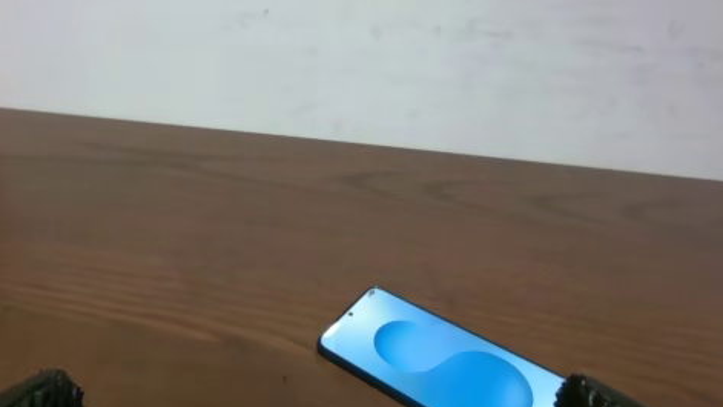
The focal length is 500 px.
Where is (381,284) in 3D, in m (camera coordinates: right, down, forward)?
(0.014, 0.063, 0.388)

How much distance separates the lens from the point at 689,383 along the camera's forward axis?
0.334 metres

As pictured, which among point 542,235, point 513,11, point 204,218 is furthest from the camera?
point 513,11

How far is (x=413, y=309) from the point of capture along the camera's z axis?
13.96 inches

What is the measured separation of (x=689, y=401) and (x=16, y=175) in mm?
594

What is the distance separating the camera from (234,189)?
1.617ft

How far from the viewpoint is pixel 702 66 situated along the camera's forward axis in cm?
55.6

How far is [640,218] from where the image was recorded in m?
0.520

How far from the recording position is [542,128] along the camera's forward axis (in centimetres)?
59.7

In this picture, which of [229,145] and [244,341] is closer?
[244,341]

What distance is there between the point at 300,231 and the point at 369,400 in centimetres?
18.5

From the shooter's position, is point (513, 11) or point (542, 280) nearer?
point (542, 280)

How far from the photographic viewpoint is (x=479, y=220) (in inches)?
19.17

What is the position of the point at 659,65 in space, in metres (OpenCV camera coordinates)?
(0.314, -0.146, 0.557)

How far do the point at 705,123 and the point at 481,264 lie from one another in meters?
0.353

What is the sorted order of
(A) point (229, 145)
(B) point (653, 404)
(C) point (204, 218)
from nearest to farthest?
(B) point (653, 404) < (C) point (204, 218) < (A) point (229, 145)

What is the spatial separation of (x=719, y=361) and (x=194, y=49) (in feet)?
1.863

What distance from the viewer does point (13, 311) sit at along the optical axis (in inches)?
12.61

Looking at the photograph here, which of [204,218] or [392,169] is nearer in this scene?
[204,218]

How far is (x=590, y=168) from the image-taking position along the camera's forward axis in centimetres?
61.7

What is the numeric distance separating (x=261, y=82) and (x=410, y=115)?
180 mm

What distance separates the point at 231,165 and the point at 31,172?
20.3cm

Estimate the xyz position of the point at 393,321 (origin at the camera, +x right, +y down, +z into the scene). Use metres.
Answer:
(0.021, 0.081, 0.342)
